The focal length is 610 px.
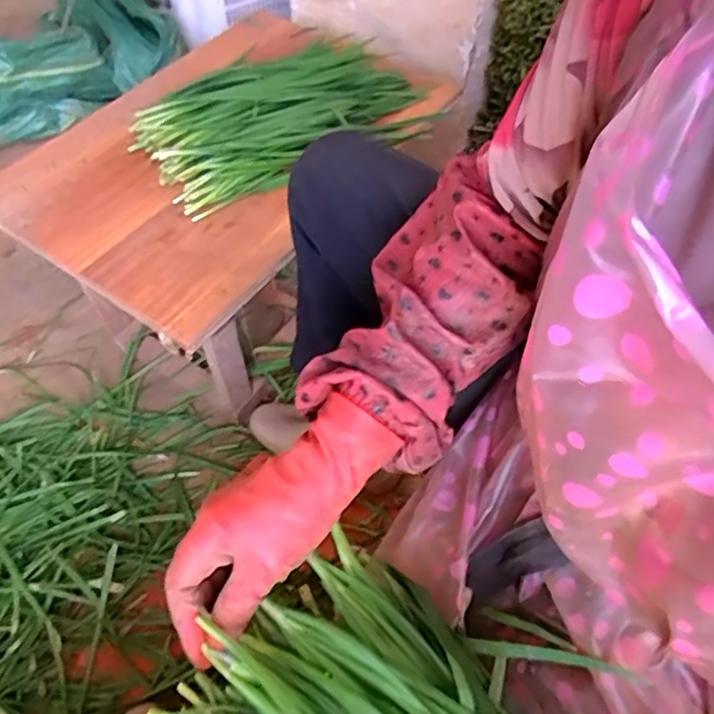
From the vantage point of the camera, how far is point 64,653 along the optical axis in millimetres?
694

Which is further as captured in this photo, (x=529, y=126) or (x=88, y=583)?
(x=88, y=583)

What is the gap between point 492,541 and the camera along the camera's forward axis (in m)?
0.429

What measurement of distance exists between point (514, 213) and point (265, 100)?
1.633 ft

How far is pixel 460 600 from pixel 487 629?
3.1 centimetres

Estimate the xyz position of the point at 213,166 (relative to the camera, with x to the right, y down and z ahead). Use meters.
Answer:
(-0.167, -0.221, 0.708)

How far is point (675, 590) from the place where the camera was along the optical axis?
24.2 centimetres

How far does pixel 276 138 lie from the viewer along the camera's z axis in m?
0.737

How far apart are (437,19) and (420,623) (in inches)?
32.40

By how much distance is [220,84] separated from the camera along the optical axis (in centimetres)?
77.1

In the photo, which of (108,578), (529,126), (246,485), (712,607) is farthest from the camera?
(108,578)

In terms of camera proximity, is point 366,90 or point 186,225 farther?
point 366,90

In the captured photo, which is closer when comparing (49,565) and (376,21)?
(49,565)

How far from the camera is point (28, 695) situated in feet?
2.191

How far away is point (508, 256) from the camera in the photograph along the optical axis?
38.2 cm

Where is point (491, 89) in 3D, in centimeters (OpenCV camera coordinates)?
(21.2, -42.3, 96.4)

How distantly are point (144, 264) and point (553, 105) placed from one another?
498mm

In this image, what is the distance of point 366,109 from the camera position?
0.797 m

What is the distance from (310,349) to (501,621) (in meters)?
0.407

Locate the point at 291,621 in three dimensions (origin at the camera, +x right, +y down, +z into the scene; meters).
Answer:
(-0.039, 0.158, 0.365)

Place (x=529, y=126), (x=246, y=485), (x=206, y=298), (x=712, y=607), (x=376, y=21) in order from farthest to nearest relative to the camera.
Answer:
(x=376, y=21) > (x=206, y=298) > (x=246, y=485) > (x=529, y=126) > (x=712, y=607)

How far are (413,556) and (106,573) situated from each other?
451 mm

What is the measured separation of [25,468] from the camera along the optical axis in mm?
818
